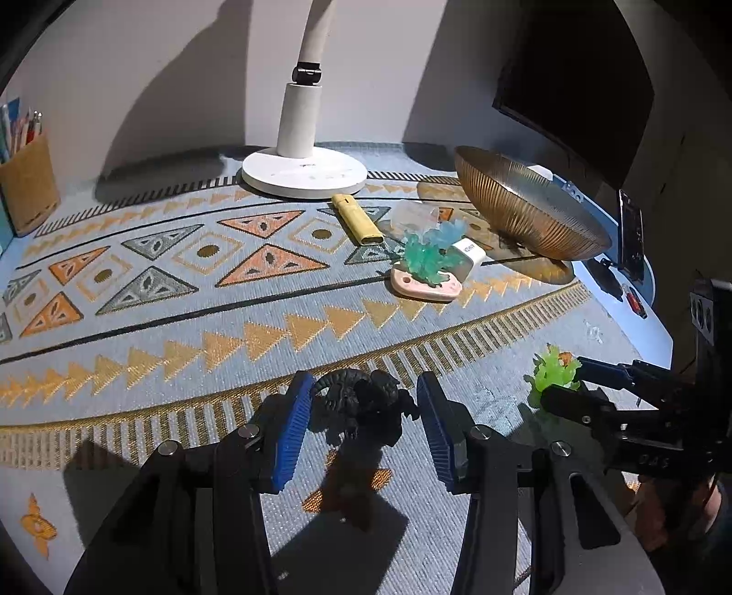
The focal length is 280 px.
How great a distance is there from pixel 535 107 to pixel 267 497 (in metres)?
0.618

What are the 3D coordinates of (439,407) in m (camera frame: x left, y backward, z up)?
(-0.026, -0.088, -0.034)

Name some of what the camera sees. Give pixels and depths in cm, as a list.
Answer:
- patterned tablecloth (137, 293): 15.3 cm

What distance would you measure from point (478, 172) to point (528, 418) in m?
0.252

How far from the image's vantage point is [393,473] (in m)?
0.120

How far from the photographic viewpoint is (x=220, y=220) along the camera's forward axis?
0.227 meters

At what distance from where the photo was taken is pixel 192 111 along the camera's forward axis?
10.31 inches

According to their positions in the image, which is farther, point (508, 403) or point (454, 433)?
point (508, 403)

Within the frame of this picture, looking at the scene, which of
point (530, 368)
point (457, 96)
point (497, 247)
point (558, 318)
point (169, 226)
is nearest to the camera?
point (530, 368)

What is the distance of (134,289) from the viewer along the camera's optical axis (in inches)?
6.10

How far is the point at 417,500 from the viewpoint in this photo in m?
0.111

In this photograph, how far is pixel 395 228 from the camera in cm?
27.4

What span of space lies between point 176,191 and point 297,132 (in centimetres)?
16.1

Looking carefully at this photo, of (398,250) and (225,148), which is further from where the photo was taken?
(225,148)

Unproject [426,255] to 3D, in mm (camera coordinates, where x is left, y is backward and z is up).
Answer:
(-49, -214, 39)

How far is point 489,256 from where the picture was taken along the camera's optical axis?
282 millimetres

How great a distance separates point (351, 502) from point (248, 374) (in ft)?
0.275

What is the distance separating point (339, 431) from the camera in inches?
5.11
